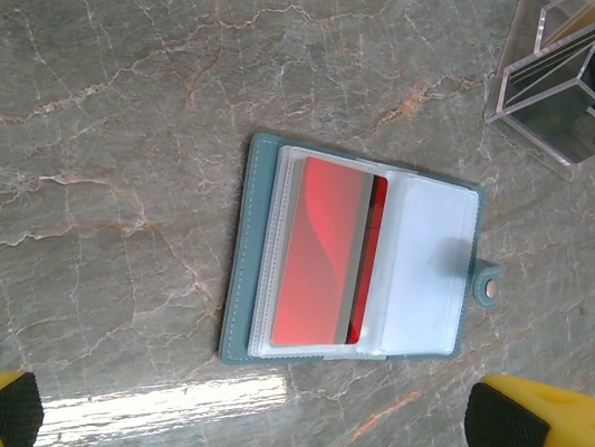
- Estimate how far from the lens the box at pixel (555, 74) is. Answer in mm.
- roughly 233 millimeters
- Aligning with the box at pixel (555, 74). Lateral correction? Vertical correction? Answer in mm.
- 161 millimeters right, then 46 millimeters up
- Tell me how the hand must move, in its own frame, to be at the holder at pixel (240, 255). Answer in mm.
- 6 millimeters left, then 21 millimeters down, then 99 millimeters forward
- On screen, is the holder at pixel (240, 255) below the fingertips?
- no
